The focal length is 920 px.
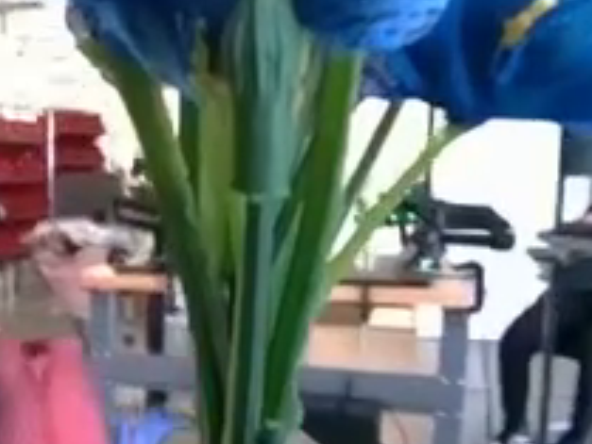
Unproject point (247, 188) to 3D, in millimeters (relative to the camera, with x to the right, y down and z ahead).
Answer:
(-5, -3, 89)

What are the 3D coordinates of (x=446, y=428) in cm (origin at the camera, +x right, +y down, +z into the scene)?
(47.1, 66.5, 302.7)

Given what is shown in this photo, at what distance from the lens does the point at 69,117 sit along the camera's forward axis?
4.52m

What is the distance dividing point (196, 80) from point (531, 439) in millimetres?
3497

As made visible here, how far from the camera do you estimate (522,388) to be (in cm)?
343.1

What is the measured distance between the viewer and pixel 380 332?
11.016 feet

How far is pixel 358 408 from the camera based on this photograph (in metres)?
2.90

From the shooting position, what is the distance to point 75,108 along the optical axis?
4.54 meters

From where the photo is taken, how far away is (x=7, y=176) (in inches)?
170.89

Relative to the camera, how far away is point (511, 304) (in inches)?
134.08

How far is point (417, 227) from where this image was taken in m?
3.29

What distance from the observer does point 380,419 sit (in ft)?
9.51

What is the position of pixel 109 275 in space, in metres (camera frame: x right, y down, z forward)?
(-0.636, 0.180, 3.086)
